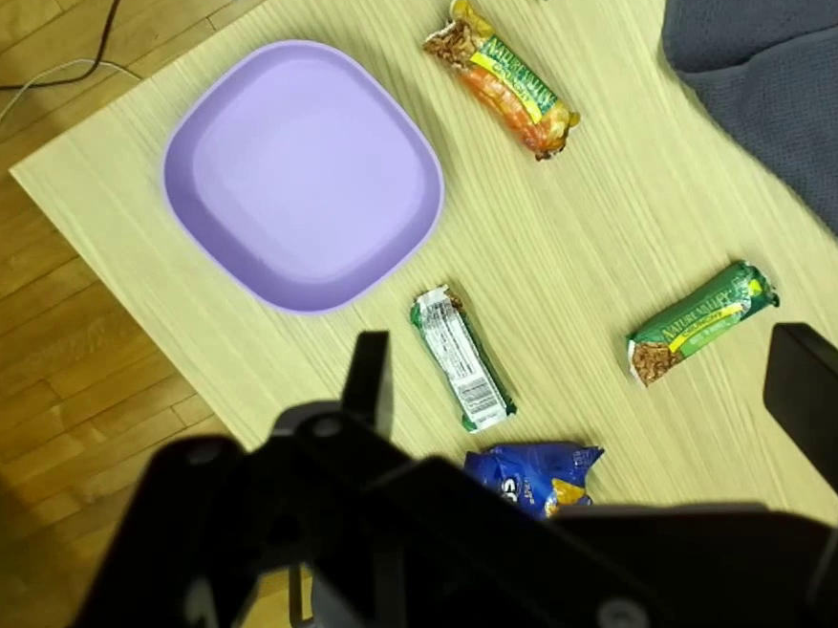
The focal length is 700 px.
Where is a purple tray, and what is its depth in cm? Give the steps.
Location: (300, 162)
Opposite edges: (211, 87), (394, 269)
Size in pixels = sqrt((394 - 211)^2 + (269 - 87)^2) = 258 px
True size ≈ 18.5 cm
Depth = focal length * true size / size in pixels = 700 * 18.5 / 258 = 50.2 cm
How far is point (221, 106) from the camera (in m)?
0.507
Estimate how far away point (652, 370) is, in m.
0.590
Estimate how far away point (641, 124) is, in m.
0.531
